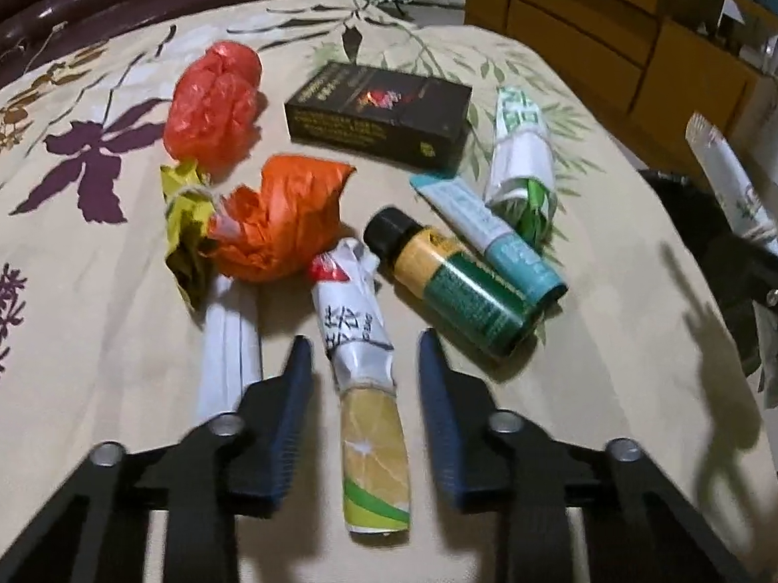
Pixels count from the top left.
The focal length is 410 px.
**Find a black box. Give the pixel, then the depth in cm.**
(379, 112), 19.2 centimeters

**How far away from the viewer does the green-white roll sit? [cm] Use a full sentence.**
The distance from the camera to the green-white roll comes out to 15.7 centimeters.

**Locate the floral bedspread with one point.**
(26, 332)

